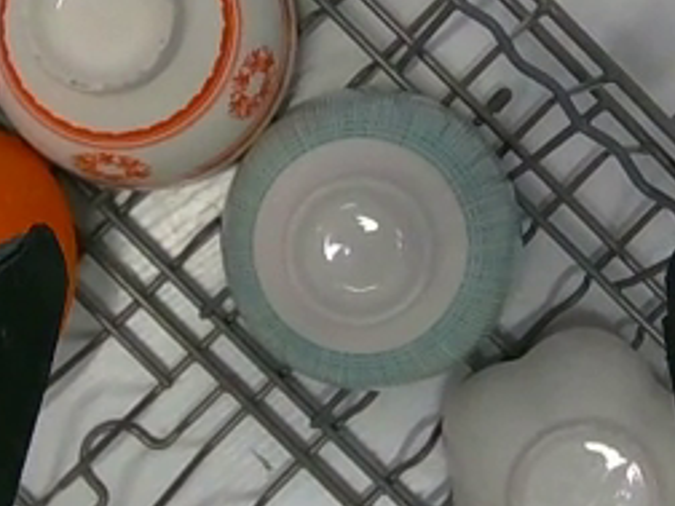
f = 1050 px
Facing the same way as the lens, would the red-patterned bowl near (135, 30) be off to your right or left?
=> left
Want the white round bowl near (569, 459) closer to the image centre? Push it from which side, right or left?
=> right
